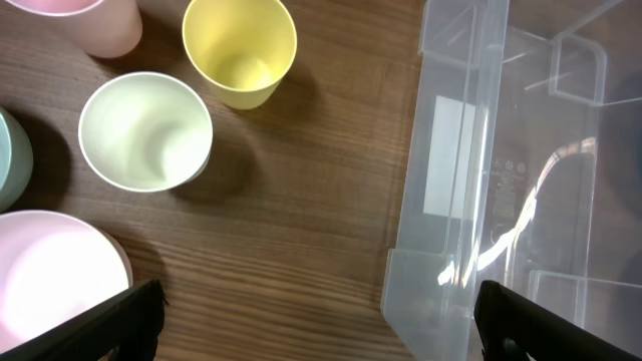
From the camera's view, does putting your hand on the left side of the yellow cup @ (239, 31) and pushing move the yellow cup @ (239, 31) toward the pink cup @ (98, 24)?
no
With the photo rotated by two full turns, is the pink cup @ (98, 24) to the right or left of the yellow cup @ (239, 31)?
left
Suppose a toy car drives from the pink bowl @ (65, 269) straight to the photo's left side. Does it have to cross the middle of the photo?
no
